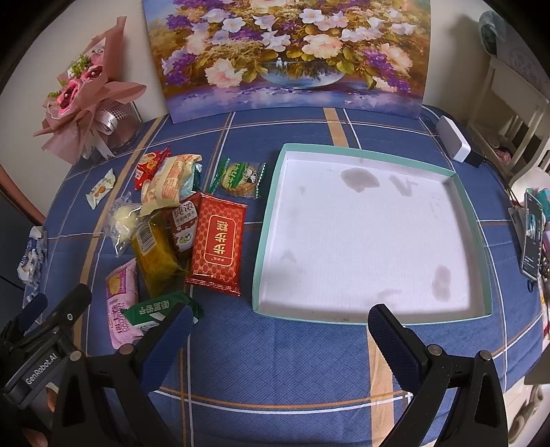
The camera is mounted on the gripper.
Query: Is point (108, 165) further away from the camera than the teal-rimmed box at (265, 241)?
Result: yes
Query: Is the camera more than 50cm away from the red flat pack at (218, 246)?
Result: no
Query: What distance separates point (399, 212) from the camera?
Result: 24.9cm
